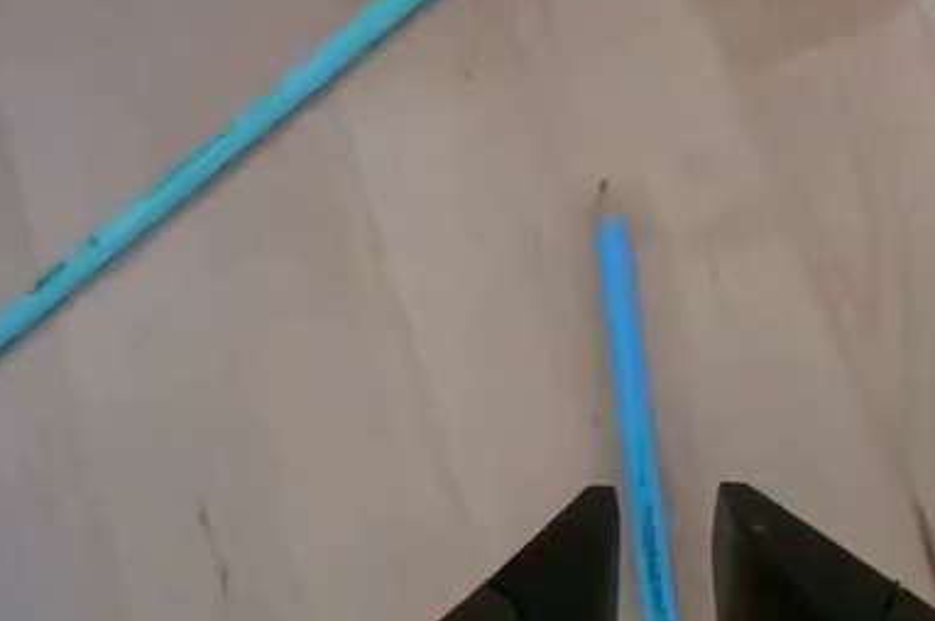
How much farther forward along the tool axis is the pencil seen at (630,404) than the fingertips? A rough figure will do. Spell it out.
=> eight centimetres
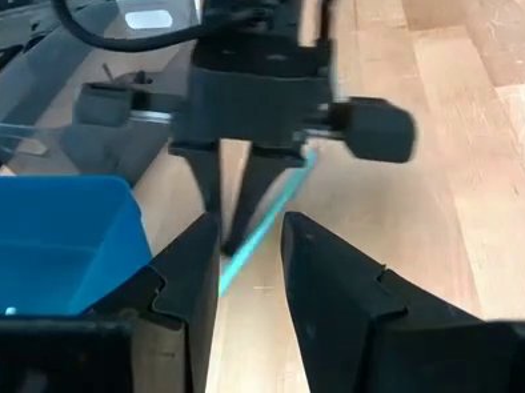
How much farther forward along the tool axis is the blue bin seen at (91,213) than the fingertips? A rough figure will do. Spell it out.
=> fifteen centimetres
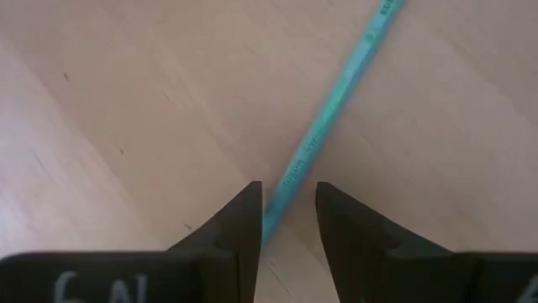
How much farther forward along the tool axis is the long light-blue pencil seen at (336,97) than the fingertips? A rough figure will do. Spell it out.
=> one centimetre
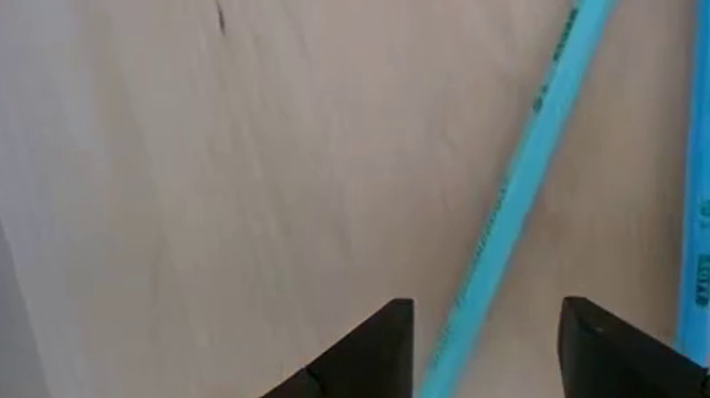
How much farther forward along the tool axis is the pencils seen at (514,209) than the fingertips? A rough figure will do. Spell it out.
=> two centimetres
